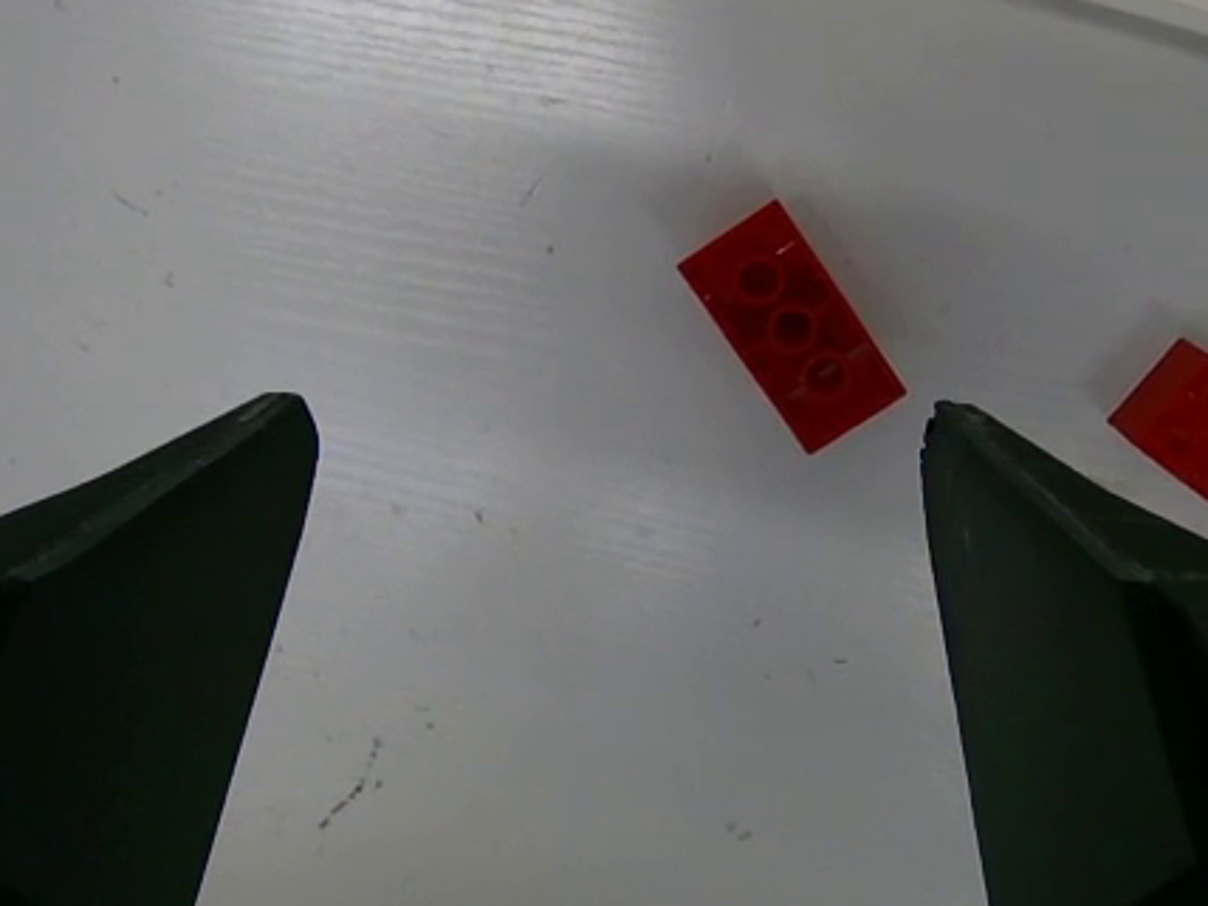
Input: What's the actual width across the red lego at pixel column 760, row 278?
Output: 0.031 m.
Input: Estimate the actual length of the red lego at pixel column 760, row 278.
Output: 0.063 m.
